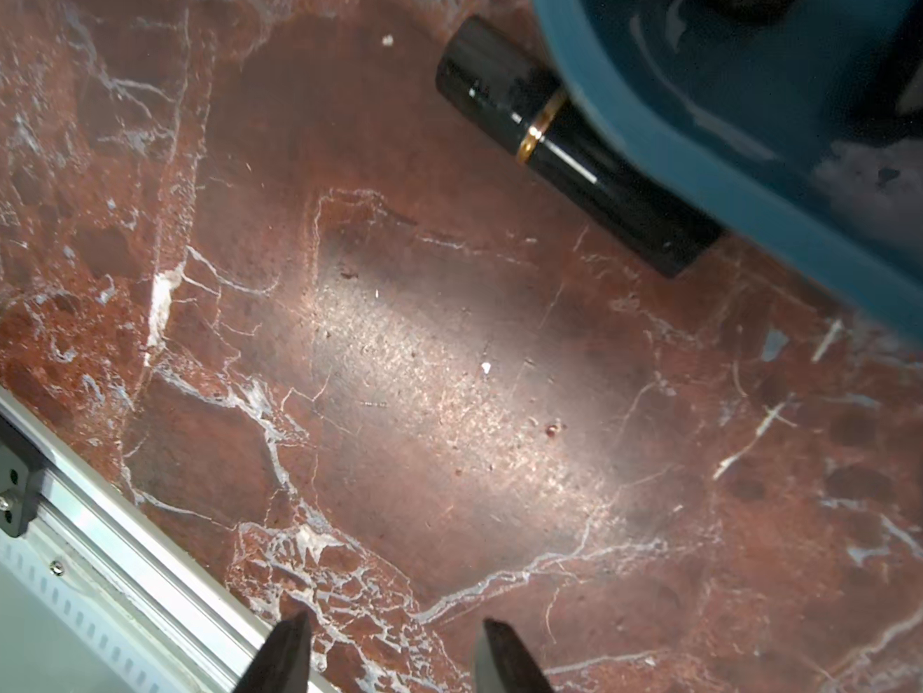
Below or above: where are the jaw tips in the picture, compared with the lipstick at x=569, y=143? Below.
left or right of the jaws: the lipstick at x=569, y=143 Right.
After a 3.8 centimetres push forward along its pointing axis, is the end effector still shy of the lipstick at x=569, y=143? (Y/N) Y.
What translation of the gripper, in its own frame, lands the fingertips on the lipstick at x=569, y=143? Right by 4.3 centimetres / up by 8.2 centimetres / forward by 6.4 centimetres.
